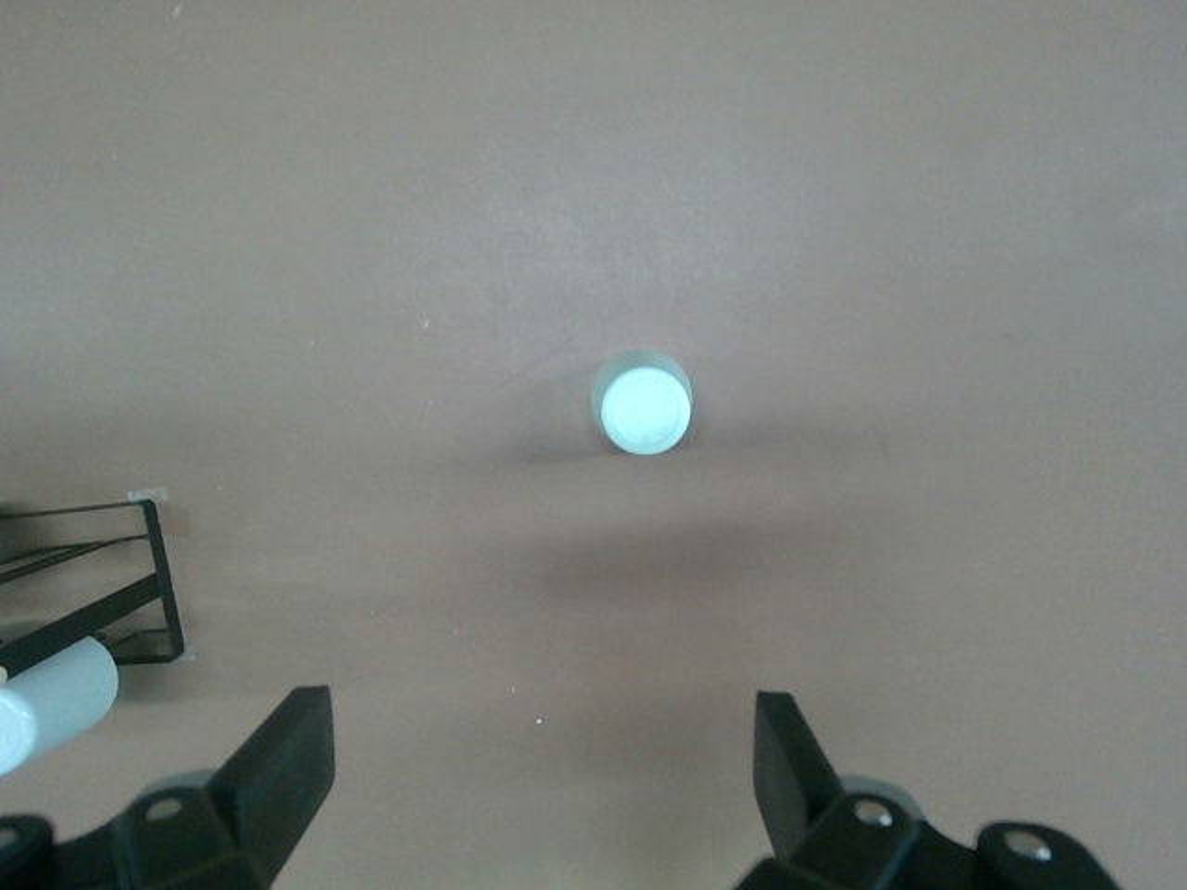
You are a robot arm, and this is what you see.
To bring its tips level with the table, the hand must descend 15.0 in.
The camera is 21.0 in above the table.
